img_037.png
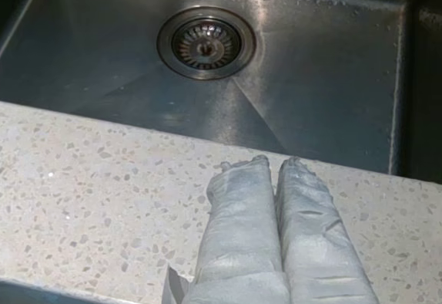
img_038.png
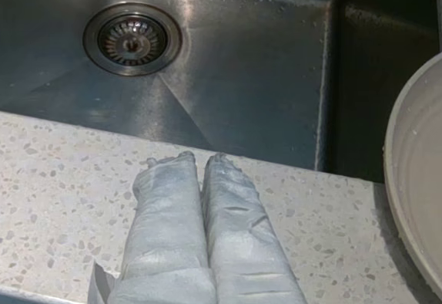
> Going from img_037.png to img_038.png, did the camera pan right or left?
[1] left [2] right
2
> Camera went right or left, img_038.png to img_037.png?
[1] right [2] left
2
